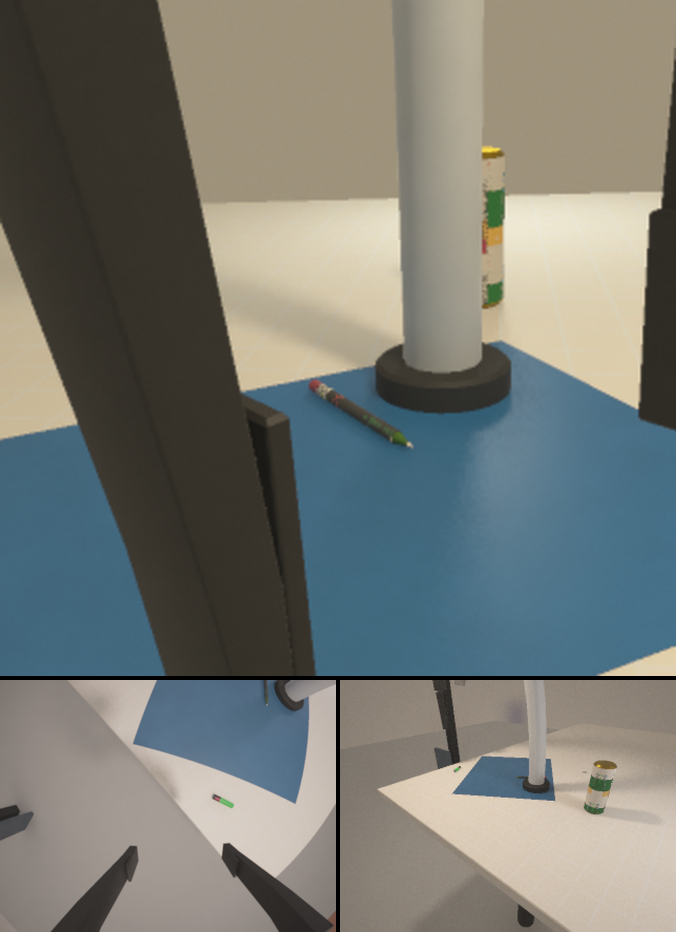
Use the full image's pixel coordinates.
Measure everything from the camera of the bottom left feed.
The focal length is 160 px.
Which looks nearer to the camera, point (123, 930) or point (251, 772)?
point (251, 772)

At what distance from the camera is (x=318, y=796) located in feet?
0.97

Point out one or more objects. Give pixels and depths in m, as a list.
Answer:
- battery (223, 801): 0.281 m
- pen (265, 691): 0.244 m

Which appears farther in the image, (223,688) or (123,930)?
(123,930)

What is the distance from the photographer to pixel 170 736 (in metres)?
0.27

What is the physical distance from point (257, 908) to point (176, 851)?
1.21 metres

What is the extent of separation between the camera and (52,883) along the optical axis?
120.2cm

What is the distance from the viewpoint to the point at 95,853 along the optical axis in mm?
1144

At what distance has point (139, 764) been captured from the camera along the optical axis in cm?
104.0

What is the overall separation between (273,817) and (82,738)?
1225mm

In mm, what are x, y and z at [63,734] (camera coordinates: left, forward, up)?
(815, 980, 556)

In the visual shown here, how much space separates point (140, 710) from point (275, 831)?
382 mm

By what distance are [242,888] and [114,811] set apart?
4.257 ft

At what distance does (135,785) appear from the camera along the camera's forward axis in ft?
3.49

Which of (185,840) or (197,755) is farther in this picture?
(185,840)

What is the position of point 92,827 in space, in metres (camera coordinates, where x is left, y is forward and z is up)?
(0.567, 1.107, -0.160)

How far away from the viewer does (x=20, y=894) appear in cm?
125.6

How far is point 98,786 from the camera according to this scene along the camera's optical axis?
41.63 inches
